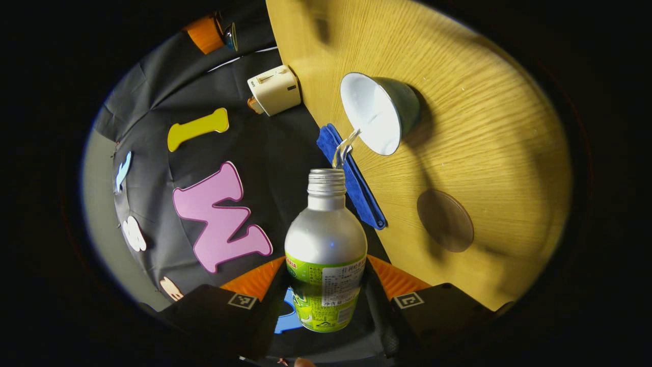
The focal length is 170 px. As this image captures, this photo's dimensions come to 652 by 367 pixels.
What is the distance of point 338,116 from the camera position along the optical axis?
13.79 inches

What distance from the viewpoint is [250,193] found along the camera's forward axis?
45.8cm

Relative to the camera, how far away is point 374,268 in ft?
0.374

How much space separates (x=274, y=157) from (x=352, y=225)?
0.456m

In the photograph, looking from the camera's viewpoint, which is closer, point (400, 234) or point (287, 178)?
point (400, 234)

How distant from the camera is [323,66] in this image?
248 millimetres

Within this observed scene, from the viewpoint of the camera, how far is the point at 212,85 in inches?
15.01

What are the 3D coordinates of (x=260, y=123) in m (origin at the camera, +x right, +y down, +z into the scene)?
(-0.244, -0.269, 0.535)

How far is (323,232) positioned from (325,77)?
351 mm

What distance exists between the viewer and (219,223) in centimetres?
40.9

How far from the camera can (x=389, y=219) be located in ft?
1.256

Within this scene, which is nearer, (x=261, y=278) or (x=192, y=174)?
(x=261, y=278)

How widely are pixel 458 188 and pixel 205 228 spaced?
23.96 inches

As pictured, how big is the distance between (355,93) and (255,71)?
553 millimetres

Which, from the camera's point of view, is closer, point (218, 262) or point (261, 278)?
point (261, 278)

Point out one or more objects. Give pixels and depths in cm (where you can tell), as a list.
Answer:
- open teacup [379,112]
- wooden table [484,132]
- silver water bottle [326,239]
- round brown coaster [445,220]: 18.2 cm

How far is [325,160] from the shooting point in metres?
0.532

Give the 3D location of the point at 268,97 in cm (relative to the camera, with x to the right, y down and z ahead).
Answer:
(-18.1, -32.2, 42.4)
